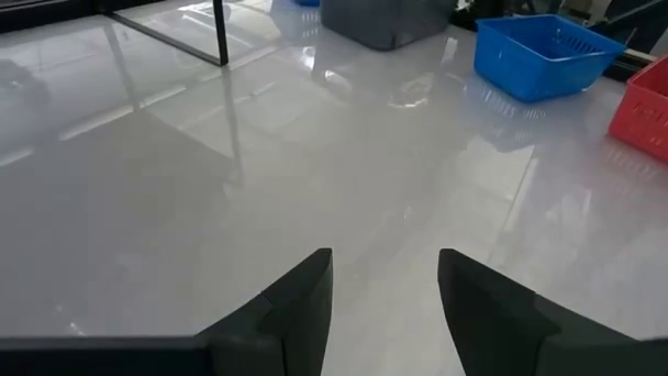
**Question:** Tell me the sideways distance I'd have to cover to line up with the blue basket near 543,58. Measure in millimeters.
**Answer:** right by 188 millimeters

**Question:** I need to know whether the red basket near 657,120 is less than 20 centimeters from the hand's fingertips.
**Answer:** no

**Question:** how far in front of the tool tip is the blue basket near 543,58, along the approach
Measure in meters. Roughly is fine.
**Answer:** 0.31 meters

